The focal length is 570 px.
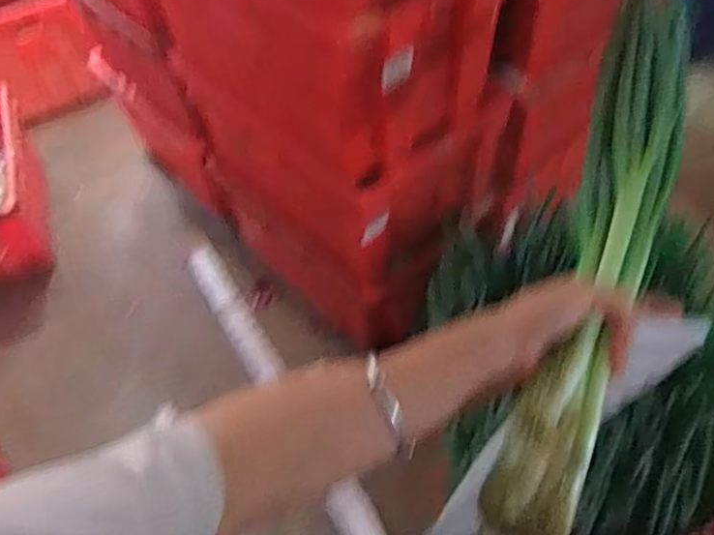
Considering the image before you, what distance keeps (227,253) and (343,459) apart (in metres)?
1.67

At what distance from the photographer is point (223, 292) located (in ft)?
6.33

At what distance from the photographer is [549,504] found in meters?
0.34

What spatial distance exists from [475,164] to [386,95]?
0.38 meters

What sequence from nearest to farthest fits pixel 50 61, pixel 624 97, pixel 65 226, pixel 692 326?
pixel 692 326 → pixel 624 97 → pixel 65 226 → pixel 50 61

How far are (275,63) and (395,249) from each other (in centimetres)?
48.2

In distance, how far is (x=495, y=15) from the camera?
3.097ft

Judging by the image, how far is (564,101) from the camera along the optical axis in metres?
1.31

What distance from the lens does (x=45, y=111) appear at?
7.975ft

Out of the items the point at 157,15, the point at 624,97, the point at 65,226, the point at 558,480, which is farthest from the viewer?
the point at 65,226

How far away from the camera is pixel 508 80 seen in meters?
1.07

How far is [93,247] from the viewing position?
2098 millimetres

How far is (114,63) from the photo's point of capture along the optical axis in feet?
6.15

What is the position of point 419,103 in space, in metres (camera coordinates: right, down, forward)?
(0.115, -0.296, 1.021)

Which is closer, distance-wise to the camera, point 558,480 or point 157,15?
point 558,480

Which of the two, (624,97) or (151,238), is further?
(151,238)

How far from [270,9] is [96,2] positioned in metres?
0.90

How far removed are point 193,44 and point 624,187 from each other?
1.04m

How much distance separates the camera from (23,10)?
89.31 inches

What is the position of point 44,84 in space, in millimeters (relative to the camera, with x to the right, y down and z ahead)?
(-1226, -726, 2397)

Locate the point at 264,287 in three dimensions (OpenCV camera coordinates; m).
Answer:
(-0.293, 0.066, 1.896)

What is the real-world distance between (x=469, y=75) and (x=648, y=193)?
0.67 metres

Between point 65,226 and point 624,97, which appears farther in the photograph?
point 65,226
